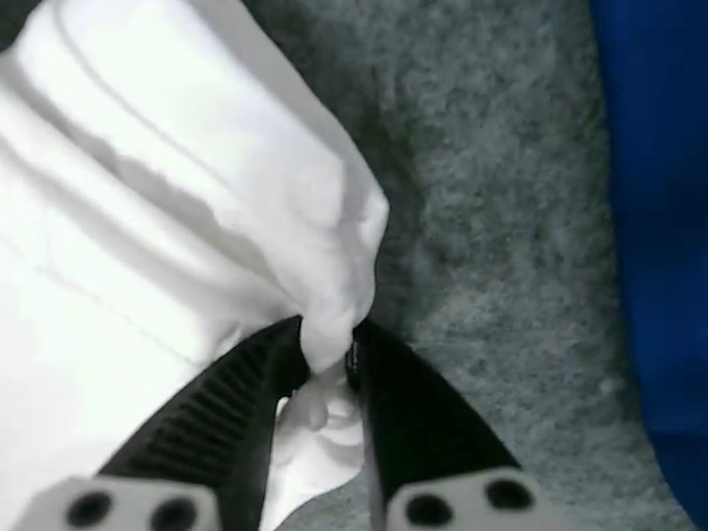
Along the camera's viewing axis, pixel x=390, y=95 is nine centimetres out.
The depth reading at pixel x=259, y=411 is ten centimetres.
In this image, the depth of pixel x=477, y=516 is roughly seven centimetres.
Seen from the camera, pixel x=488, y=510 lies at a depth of eight centimetres.
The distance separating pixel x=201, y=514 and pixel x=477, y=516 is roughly four centimetres.
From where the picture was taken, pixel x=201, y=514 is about seven centimetres away.
